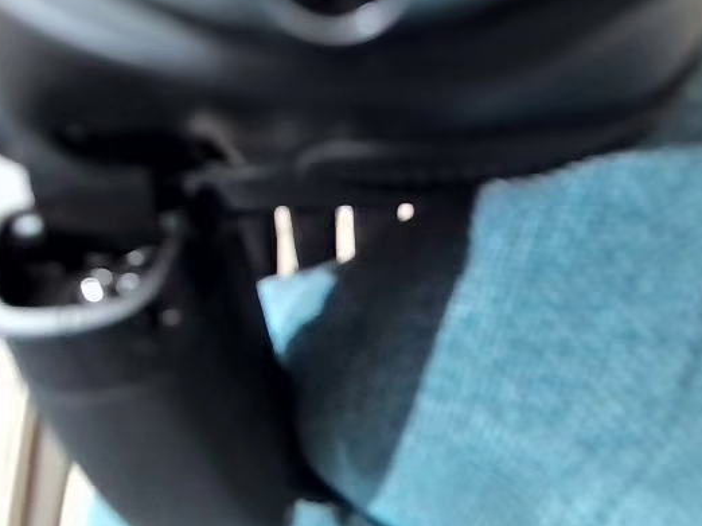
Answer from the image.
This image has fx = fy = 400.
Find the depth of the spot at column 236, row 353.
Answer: Around 64 millimetres.
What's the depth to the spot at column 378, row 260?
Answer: Around 80 millimetres.
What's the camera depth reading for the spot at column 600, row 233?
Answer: Around 66 millimetres.
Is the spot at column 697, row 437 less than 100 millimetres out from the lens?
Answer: Yes.
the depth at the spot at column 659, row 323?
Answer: Around 65 millimetres.
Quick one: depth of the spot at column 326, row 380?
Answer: Around 81 millimetres.
